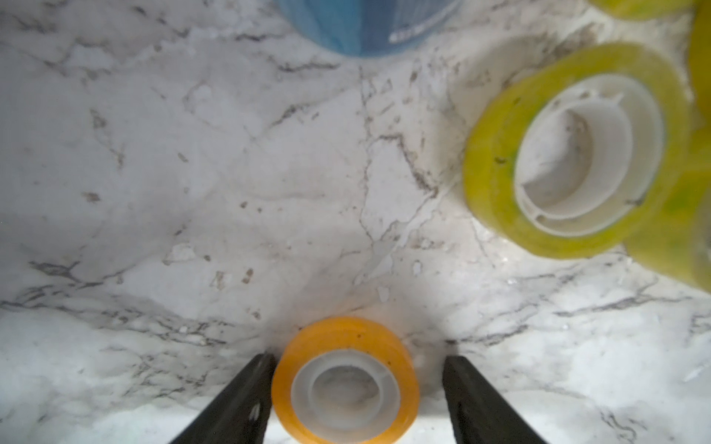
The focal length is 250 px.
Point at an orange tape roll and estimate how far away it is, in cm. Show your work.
Location: (349, 347)
Edge pixels: (273, 380), (417, 380)
Size in the image = 417 - 273 = 144 px
Actual size: about 4.9 cm
Distance from the camera = focal length * actual size / size in the image = 250 * 4.9 / 144 = 8.5 cm
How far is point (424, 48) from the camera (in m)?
0.07
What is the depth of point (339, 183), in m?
0.08
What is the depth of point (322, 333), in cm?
8.0
